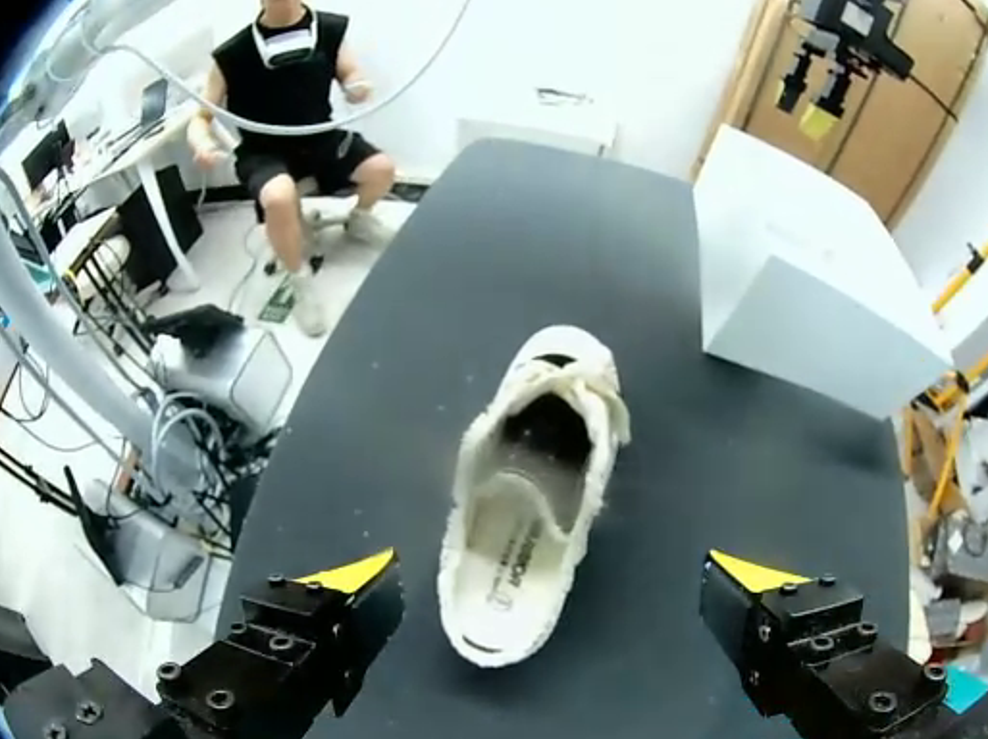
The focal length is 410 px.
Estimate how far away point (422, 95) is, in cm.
114.7
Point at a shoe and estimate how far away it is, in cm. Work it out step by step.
Pixel: (536, 462)
Opposite edges: (457, 469), (592, 521)
Apparent size = √((592 − 457)² + (521 − 469)²) = 145 px
Physical size ≈ 8.2 cm
Depth = focal length × physical size / apparent size = 410 × 8.2 / 145 = 23.2 cm
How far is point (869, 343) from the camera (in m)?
0.324
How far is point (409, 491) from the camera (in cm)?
29.3
